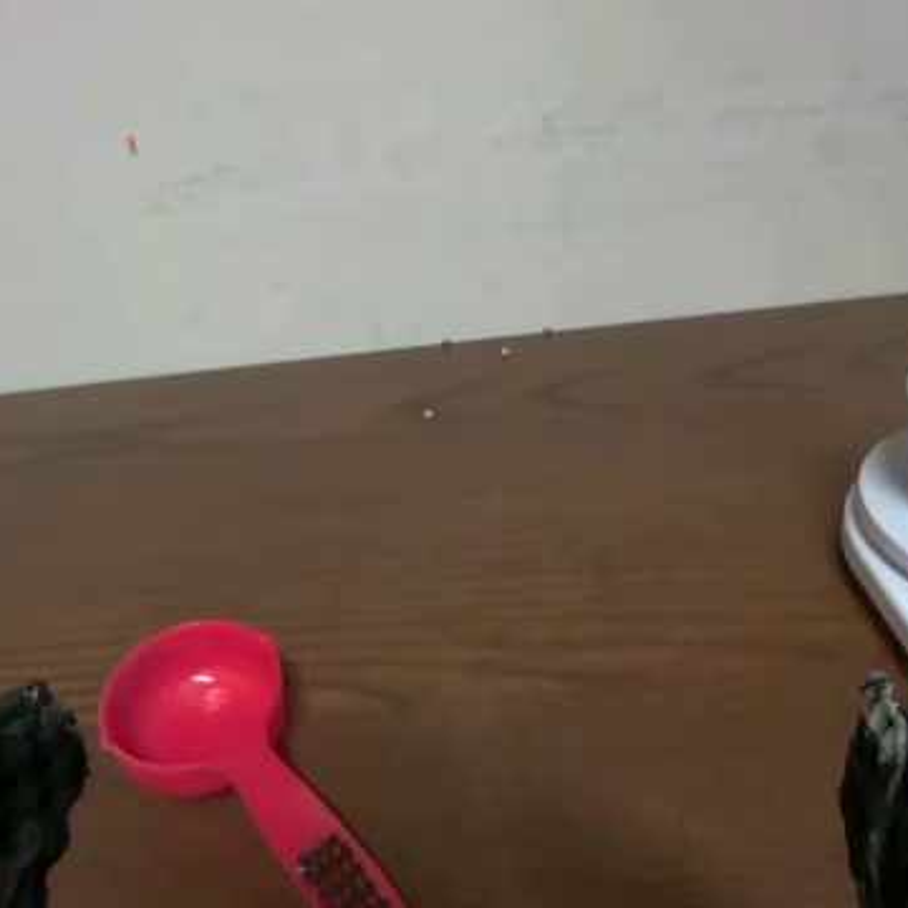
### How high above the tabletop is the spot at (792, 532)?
0 mm

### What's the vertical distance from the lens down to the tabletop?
244 mm

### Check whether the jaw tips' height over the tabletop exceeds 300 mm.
nope

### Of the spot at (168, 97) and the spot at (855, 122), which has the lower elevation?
the spot at (855, 122)

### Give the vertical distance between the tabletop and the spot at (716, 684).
0 mm

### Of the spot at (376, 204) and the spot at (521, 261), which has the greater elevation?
the spot at (376, 204)

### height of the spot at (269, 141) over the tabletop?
157 mm

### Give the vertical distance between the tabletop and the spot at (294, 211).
111 mm

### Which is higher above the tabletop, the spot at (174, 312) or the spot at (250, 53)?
the spot at (250, 53)

